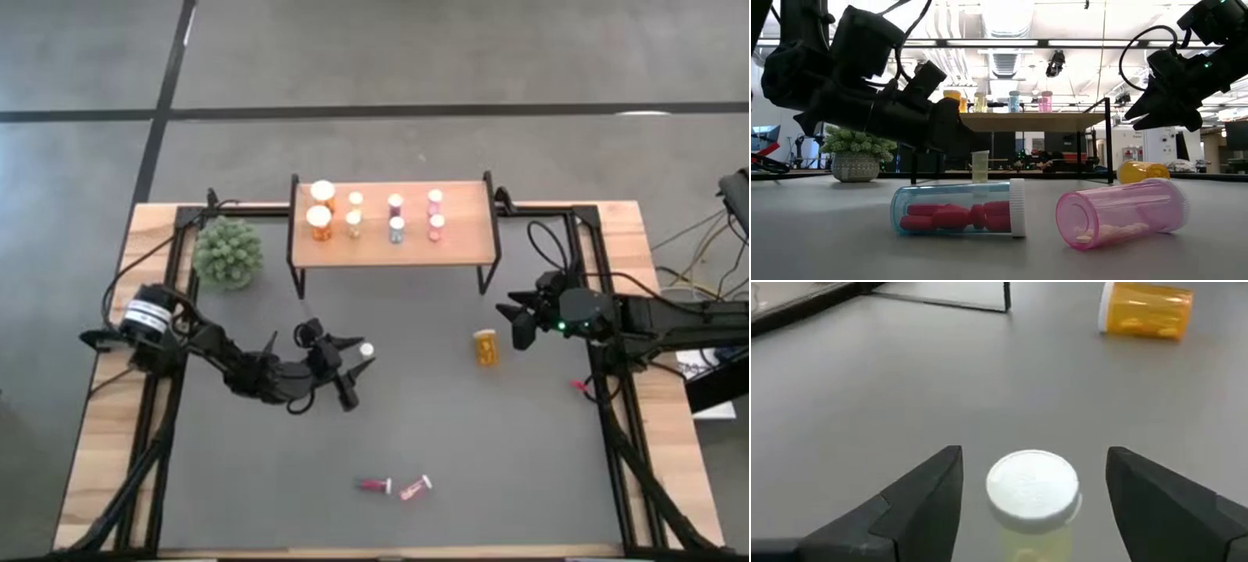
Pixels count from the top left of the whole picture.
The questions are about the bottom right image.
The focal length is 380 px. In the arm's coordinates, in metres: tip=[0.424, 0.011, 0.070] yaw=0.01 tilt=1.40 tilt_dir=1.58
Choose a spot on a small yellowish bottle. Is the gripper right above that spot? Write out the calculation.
Small yellowish bottle: at (1030, 522)
Spot straight below the gripper: (1036, 467)
Gap right in the image ≈ -0.003 m
Gap up in the image ≈ -0.017 m
Image right, in the arm's axes = (cos(yaw), sin(yaw)) = (cos(0.01), sin(0.01)) = (1.000, 0.010)
Image up, in the arm's axes = (-sin(yaw), cos(yaw)) = (-0.010, 1.000)
Move = gap right × image right + gap up × image up = -0.003 × (1.000, 0.010) + (-0.017) × (-0.010, 1.000) = (-0.003, -0.017) m
Target = tip + move = (0.424, 0.011) + (-0.003, -0.017) = (0.421, -0.006) m
Distance to move = √((-0.003)² + (-0.017)²) = 0.017 m
Lined up (within 0.02 m)? 0.017 < 0.02, so yes
